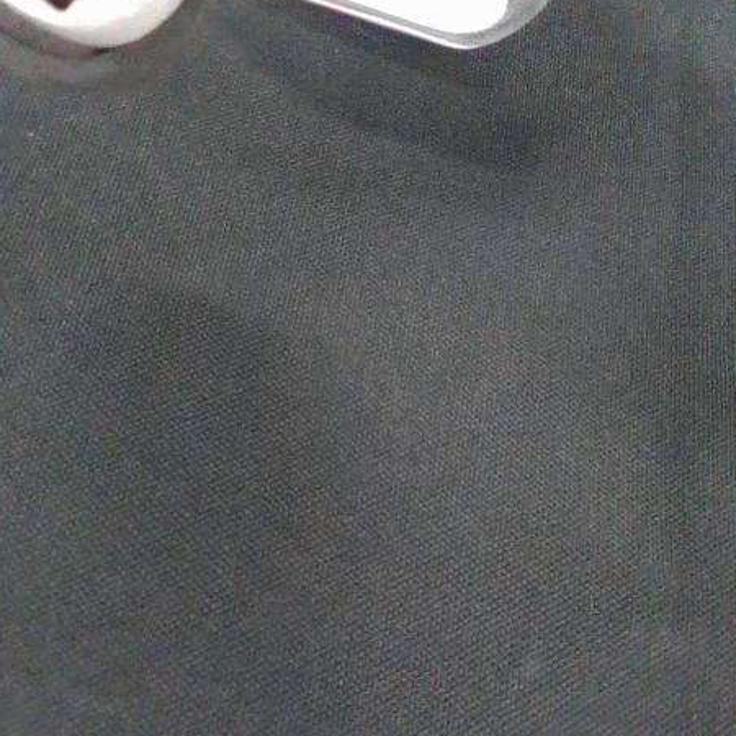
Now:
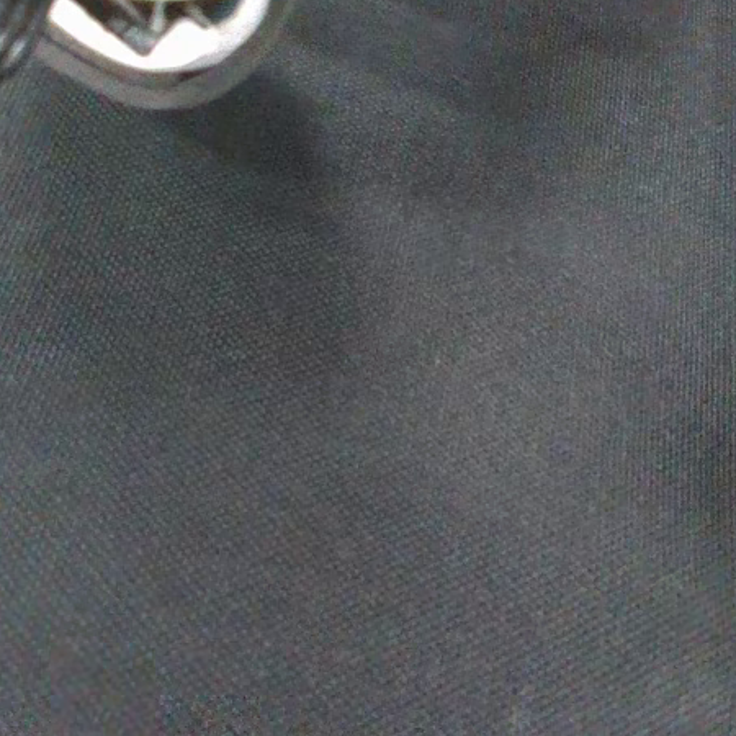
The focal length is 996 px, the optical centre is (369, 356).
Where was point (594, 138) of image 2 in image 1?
[582, 192]
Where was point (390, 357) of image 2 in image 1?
[426, 386]
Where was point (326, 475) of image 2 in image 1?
[382, 483]
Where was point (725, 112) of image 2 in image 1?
[689, 163]
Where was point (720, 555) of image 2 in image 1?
[685, 533]
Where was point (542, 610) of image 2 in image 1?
[550, 581]
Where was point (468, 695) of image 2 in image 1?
[497, 646]
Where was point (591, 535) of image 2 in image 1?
[586, 521]
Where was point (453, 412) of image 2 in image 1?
[477, 429]
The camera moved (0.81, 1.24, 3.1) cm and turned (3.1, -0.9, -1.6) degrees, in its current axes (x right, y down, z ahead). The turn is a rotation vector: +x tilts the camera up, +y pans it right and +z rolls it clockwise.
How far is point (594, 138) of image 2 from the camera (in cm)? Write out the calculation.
Match in image 1: (582, 192)
Lens distortion: small
Without the rotation = (582, 192) rotated by (-3.1, 0.9, 1.6) degrees = (601, 253)
Shift in y = 253 - 138 = 115 px
Pixels from centre = 253 - 356 = -103 px
Depth = (focal length * move down - pixels from centre * move ahead) / shift = (996 * 1.24 - (-103) * 3.1) / 115 = (1235.04 - (-319.3)) / 115 = 1554.34 / 115 = 13.5 cm
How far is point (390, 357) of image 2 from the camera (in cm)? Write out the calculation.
Match in image 1: (426, 386)
Lens distortion: small
Without the rotation = (426, 386) rotated by (-3.1, 0.9, 1.6) degrees = (440, 442)
Shift in y = 442 - 357 = 85 px
Pixels from centre = 442 - 356 = 86 px
Depth = (focal length * move down - pixels from centre * move ahead) / shift = (996 * 1.24 - 86 * 3.1) / 85 = (1235.04 - 266.6) / 85 = 968.44 / 85 = 11.4 cm
